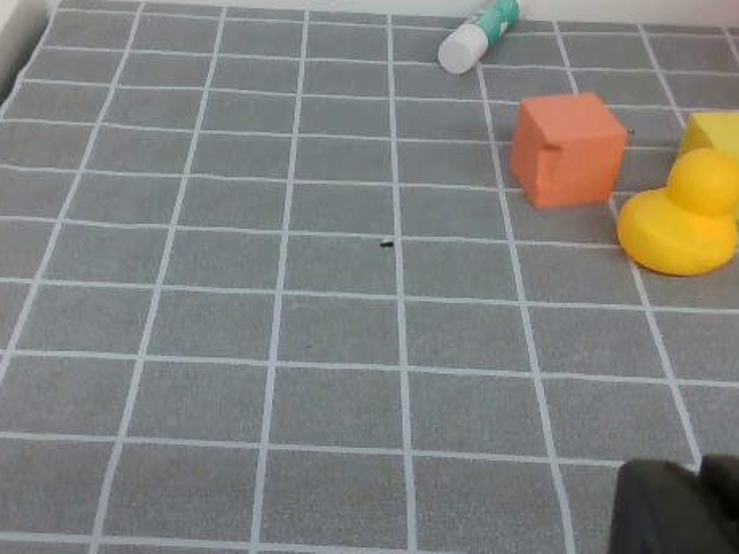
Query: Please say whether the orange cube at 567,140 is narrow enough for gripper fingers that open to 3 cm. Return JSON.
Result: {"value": false}
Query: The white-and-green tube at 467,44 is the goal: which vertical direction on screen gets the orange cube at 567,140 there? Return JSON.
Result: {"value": "up"}
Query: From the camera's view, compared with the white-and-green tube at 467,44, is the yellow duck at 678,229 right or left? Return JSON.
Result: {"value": "right"}
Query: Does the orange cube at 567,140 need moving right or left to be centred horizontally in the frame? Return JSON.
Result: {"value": "left"}
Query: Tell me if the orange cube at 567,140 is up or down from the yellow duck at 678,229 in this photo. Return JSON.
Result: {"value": "up"}
